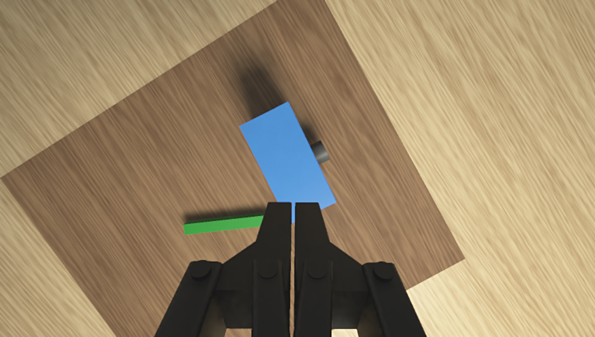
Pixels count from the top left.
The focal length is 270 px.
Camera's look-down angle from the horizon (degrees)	83
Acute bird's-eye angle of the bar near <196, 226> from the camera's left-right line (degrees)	6
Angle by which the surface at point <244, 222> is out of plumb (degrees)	90
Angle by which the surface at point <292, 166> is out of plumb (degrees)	90
